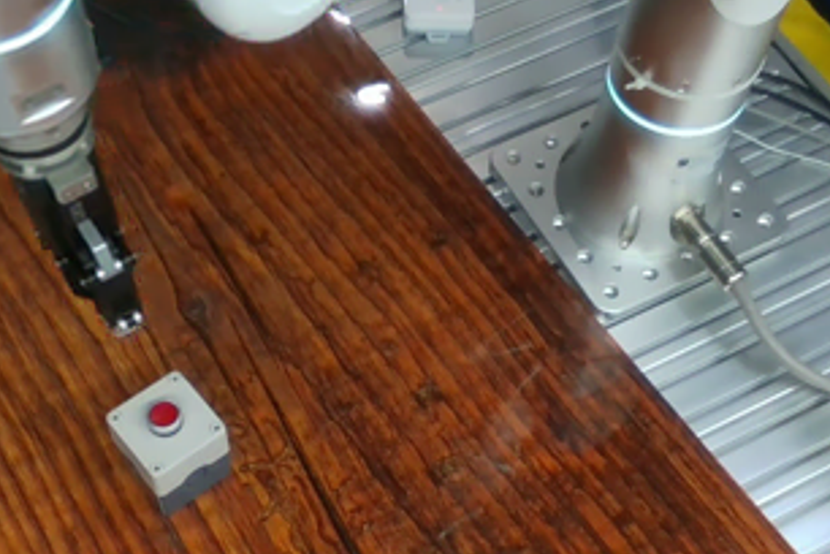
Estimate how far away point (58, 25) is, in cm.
69.1
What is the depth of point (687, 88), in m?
1.029
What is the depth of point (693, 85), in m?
1.026
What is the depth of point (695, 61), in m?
1.003
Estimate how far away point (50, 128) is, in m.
0.740
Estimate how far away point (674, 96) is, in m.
1.042
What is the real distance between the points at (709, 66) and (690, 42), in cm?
2.9
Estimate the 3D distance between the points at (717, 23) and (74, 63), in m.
0.514
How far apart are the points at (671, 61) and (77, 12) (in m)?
0.515
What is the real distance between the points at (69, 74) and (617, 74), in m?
0.545
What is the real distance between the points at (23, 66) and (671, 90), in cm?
56.9
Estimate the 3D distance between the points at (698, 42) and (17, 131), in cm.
54.8
